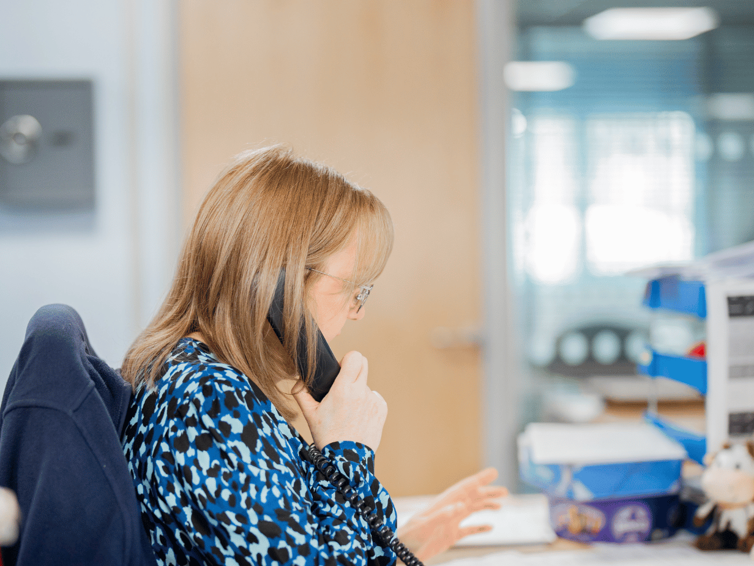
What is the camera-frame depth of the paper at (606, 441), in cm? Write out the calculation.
Edge pixels: (530, 447), (681, 445)
Actual size across the line of sight ≈ 26.9 cm
Size in pixels = sqrt((681 - 530)^2 + (447 - 445)^2) = 151 px
Focal length ≈ 830 px
Depth = focal length * actual size / size in pixels = 830 * 26.9 / 151 = 147.9 cm
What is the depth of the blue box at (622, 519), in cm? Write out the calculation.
Edge pixels: (550, 520), (680, 518)
Actual size across the line of sight ≈ 21.8 cm
Size in pixels = sqrt((680 - 550)^2 + (520 - 518)^2) = 130 px
Depth = focal length * actual size / size in pixels = 830 * 21.8 / 130 = 139.2 cm
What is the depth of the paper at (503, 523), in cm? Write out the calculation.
Edge pixels: (397, 521), (550, 518)
Actual size across the line of sight ≈ 28.4 cm
Size in pixels = sqrt((550 - 397)^2 + (521 - 518)^2) = 153 px
Depth = focal length * actual size / size in pixels = 830 * 28.4 / 153 = 154.1 cm
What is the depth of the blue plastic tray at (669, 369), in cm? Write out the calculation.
Edge pixels: (637, 368), (706, 391)
Actual size across the line of sight ≈ 13.8 cm
Size in pixels = sqrt((706 - 637)^2 + (391 - 368)^2) = 73 px
Depth = focal length * actual size / size in pixels = 830 * 13.8 / 73 = 156.9 cm
